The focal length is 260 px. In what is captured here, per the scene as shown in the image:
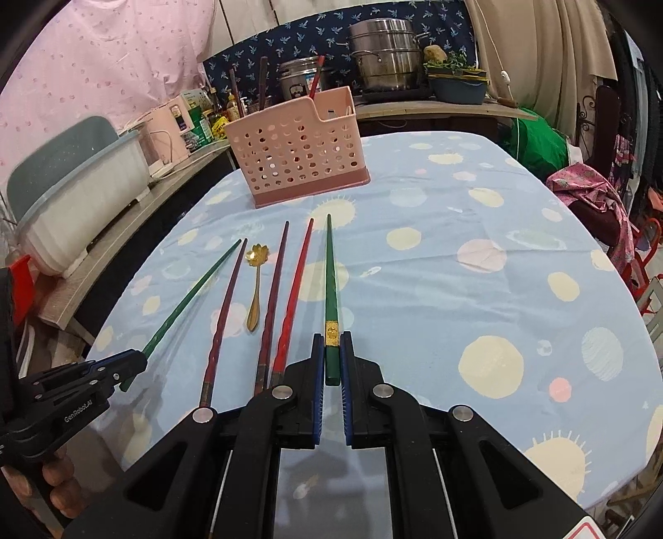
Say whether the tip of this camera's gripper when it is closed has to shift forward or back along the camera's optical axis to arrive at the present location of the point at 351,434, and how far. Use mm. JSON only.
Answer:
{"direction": "back", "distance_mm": 69}

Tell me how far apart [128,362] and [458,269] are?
28.4 centimetres

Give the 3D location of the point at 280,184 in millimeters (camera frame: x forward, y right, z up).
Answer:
(357, -78, 139)

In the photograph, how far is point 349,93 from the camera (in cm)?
29.8

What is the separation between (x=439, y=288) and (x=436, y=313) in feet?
0.08

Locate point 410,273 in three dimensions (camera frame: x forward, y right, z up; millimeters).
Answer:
(213, 66, 5)

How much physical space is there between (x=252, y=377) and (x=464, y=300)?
0.562 ft

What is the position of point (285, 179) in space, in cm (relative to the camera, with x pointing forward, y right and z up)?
(35.1, -6.9, 14.4)

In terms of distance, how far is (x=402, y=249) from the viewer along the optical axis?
23.6cm

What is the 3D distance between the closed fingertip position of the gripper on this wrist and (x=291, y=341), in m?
0.07

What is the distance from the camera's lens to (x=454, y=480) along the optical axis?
0.04 m

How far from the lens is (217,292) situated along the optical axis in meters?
0.26

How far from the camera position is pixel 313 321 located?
20.4cm

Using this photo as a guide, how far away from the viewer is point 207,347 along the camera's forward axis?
0.683ft

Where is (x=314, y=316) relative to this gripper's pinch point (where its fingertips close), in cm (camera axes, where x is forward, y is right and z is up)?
(7.8, -1.6, 0.6)

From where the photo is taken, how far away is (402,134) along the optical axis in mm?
519

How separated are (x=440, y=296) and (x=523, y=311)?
70 mm

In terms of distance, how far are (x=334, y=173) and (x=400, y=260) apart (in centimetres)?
18.8

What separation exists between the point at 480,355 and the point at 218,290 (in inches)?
10.07

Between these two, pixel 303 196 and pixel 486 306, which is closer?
pixel 486 306

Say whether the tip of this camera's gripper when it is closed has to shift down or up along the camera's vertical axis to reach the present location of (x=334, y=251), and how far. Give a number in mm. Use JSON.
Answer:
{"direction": "up", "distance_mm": 64}

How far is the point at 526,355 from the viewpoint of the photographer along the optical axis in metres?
0.13

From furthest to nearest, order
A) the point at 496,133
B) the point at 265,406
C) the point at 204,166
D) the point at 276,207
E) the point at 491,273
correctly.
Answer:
1. the point at 496,133
2. the point at 204,166
3. the point at 276,207
4. the point at 491,273
5. the point at 265,406

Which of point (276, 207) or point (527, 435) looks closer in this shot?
point (527, 435)

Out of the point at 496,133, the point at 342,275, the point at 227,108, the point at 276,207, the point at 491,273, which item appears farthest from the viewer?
the point at 227,108

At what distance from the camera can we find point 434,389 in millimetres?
141

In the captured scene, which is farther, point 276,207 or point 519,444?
point 276,207
